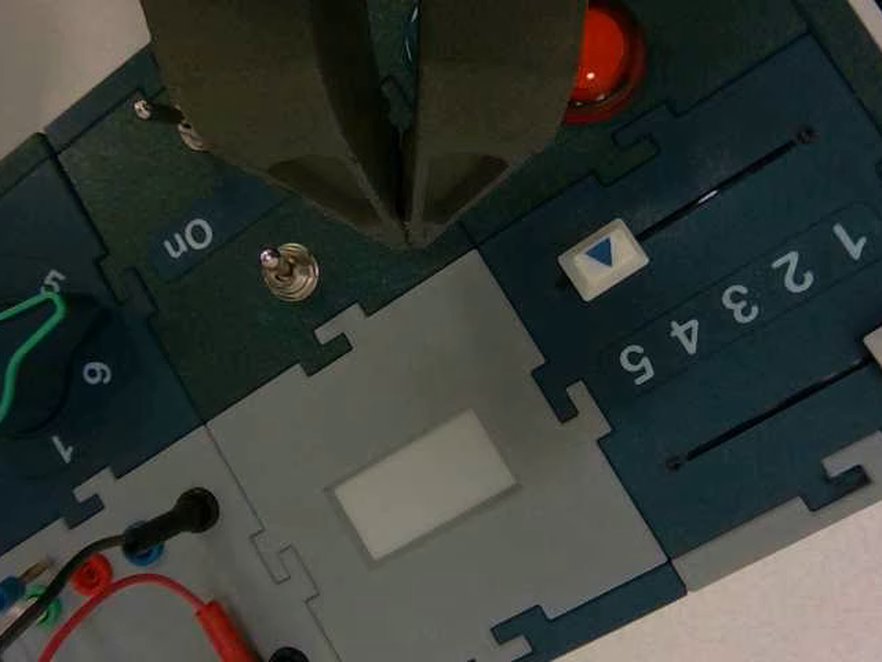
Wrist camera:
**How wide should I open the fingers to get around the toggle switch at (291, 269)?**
The real-world width of the toggle switch at (291, 269) is close to 1.7 centimeters.

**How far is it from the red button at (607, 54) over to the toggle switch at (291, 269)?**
Measured point to point, the red button at (607, 54) and the toggle switch at (291, 269) are 10.2 centimeters apart.

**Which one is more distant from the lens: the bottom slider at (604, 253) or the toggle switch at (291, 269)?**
Between the bottom slider at (604, 253) and the toggle switch at (291, 269), the greater distance from the camera belongs to the toggle switch.

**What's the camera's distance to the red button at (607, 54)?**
The range from the camera to the red button at (607, 54) is 14.7 centimeters.

